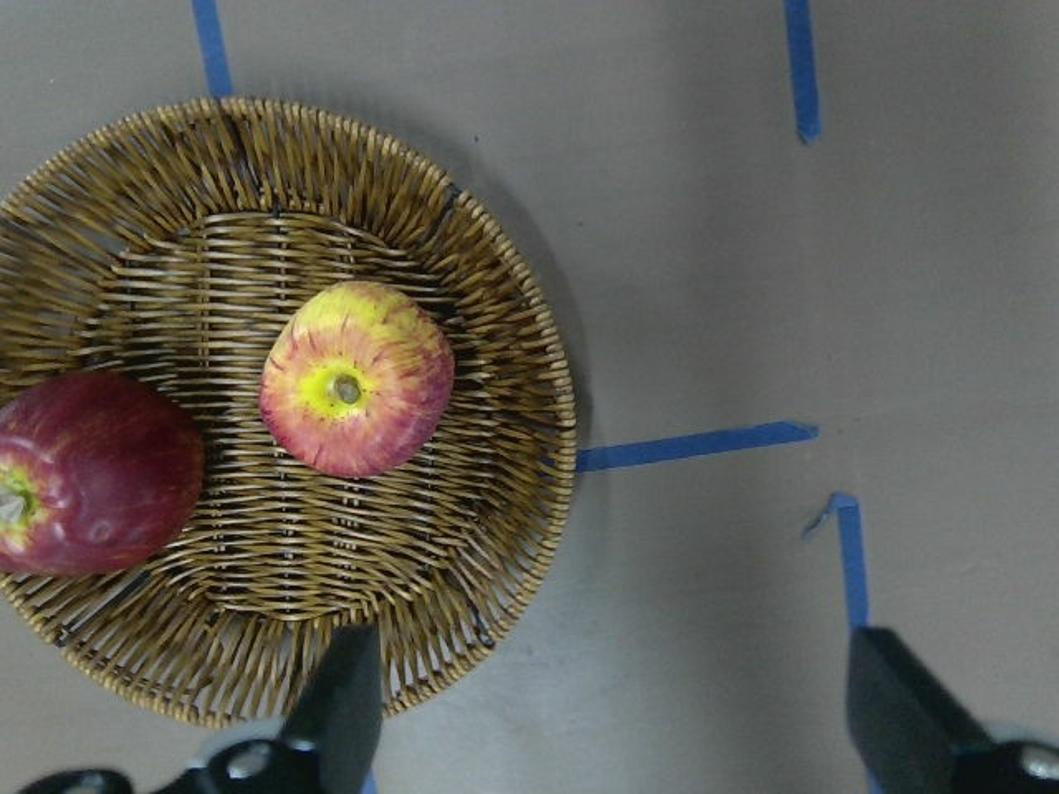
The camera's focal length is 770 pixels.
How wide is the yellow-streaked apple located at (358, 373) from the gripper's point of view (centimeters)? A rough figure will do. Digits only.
6
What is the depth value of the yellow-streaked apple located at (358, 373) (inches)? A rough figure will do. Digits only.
10
